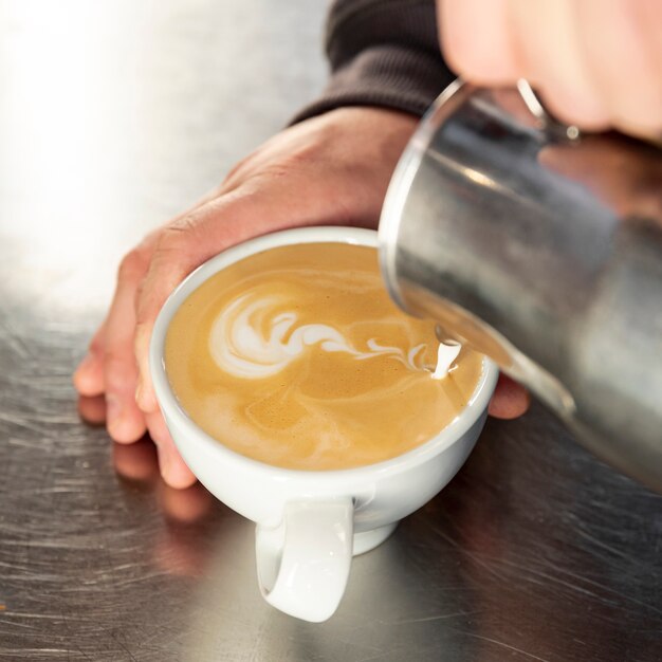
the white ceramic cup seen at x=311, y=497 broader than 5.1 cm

yep

